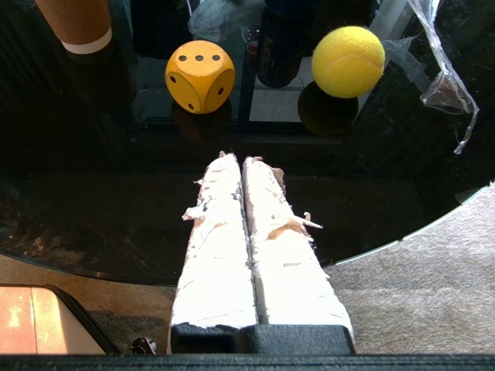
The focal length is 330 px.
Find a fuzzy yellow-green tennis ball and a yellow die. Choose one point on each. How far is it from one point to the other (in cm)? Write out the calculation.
Fuzzy yellow-green tennis ball: at (348, 53), depth ~ 29.7 cm
Yellow die: at (200, 72), depth ~ 29.0 cm
Offset in the image plane ~ 13.6 cm
Depth offset = 29.7 - 29.0 = 0.7 cm
Total distance = sqrt(offset in the image plane**2 + depth offset**2) = sqrt(13.6**2 + 0.7**2) = 13.6 cm
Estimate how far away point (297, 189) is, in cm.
29.7
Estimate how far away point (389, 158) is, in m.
0.31
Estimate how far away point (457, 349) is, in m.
0.63
